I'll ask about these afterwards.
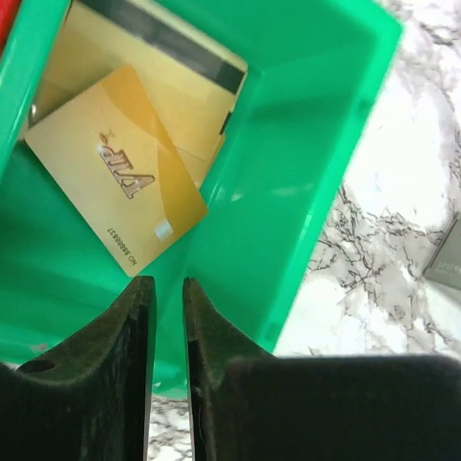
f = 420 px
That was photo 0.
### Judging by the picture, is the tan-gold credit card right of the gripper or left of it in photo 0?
left

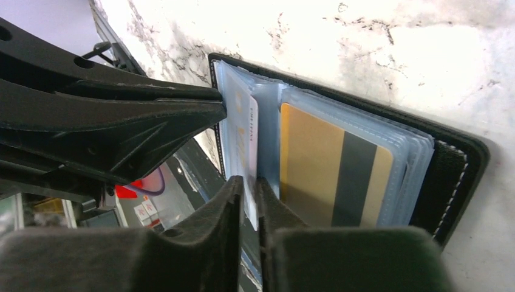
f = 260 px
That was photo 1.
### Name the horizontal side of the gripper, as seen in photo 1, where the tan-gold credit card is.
right

